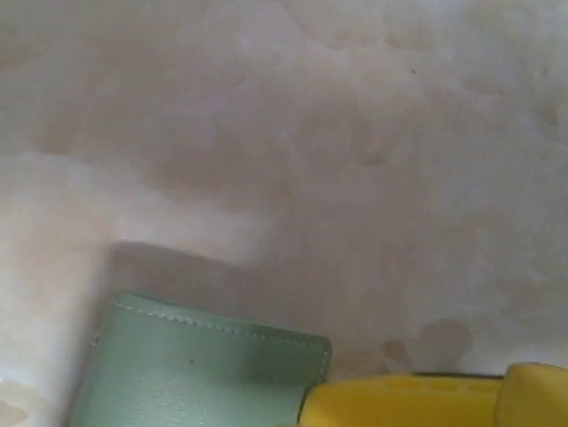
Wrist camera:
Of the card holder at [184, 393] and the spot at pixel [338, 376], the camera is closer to the card holder at [184, 393].
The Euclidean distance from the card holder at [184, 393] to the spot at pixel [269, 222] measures 62mm.
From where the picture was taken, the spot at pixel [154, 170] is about 172mm away.
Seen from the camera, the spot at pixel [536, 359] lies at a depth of 240mm.
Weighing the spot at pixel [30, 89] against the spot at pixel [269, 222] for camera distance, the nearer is the spot at pixel [30, 89].
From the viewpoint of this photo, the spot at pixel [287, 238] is 192mm away.
